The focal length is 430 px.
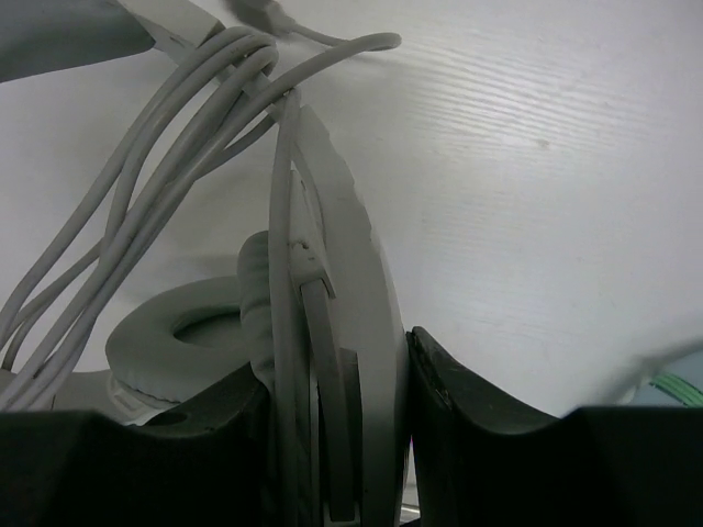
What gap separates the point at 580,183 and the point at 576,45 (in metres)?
0.07

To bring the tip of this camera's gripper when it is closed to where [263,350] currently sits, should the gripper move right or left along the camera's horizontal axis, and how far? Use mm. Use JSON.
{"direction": "left", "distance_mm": 21}

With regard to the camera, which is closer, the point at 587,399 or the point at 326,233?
the point at 326,233

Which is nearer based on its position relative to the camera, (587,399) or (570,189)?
(570,189)

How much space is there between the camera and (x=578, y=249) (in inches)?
10.50

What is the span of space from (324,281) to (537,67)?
0.663ft

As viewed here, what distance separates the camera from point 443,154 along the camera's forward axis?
0.25 metres

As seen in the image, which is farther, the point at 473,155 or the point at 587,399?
the point at 587,399

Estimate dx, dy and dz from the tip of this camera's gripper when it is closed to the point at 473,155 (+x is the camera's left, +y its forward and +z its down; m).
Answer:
(-0.070, 0.104, -0.088)

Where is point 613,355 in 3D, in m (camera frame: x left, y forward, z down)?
(-0.174, 0.291, 0.060)

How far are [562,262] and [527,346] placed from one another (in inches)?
2.47

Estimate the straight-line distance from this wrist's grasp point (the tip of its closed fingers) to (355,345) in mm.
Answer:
46

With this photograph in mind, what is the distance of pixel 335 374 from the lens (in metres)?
0.10

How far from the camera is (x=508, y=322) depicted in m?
0.29

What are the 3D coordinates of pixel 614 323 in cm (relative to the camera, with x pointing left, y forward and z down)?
(-17.0, 28.2, 3.8)

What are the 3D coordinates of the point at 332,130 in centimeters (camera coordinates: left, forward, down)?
(1.4, 25.4, -8.0)

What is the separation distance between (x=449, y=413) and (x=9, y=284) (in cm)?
35.9

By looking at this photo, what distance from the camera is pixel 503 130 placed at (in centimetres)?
24.6

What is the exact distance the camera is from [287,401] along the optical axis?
0.305 feet

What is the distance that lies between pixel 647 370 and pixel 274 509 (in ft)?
0.98

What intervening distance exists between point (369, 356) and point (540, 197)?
7.80 inches

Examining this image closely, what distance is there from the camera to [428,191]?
262 mm

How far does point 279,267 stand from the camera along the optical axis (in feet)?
0.33

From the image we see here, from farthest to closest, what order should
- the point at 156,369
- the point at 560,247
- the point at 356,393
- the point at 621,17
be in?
the point at 560,247 > the point at 621,17 > the point at 156,369 > the point at 356,393

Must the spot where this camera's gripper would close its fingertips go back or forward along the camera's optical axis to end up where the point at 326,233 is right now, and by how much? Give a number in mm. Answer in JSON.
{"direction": "back", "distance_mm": 39}

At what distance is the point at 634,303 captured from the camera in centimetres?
27.7

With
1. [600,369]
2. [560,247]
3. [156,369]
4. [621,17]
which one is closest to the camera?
[156,369]
